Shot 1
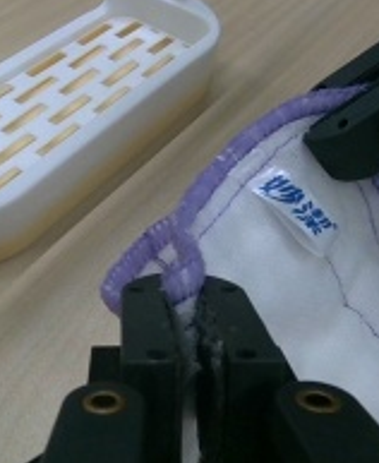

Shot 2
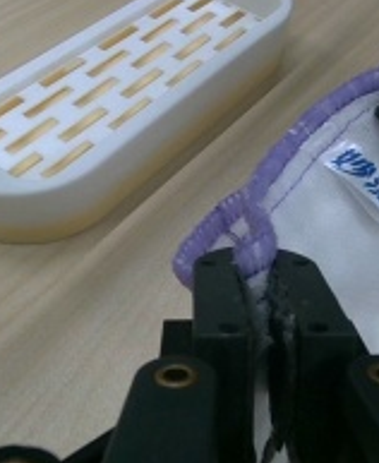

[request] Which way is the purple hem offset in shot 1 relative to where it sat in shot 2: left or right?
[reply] left
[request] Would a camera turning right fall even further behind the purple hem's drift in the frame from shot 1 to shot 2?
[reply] no
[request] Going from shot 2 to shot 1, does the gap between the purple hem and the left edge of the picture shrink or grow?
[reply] shrink
